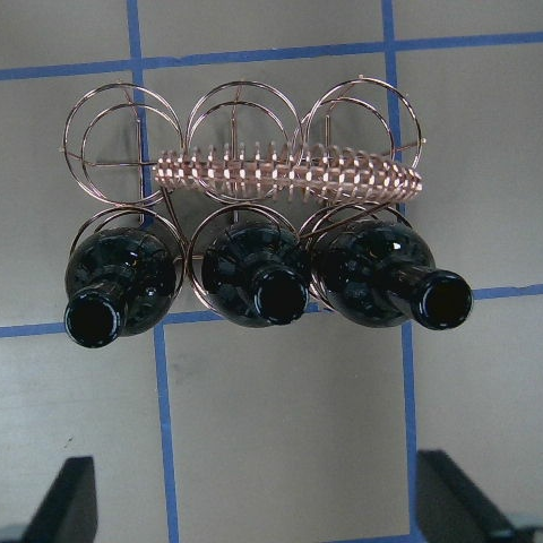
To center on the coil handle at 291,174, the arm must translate right.
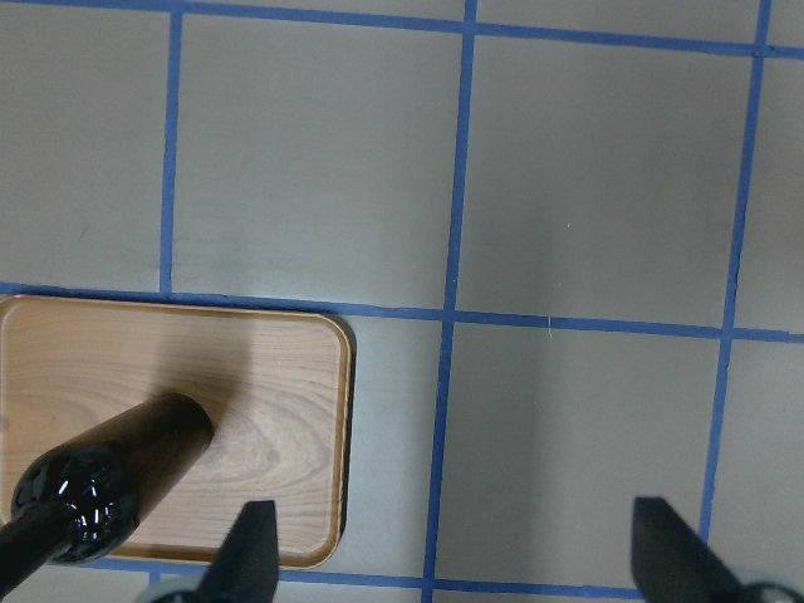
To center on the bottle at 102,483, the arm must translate left.
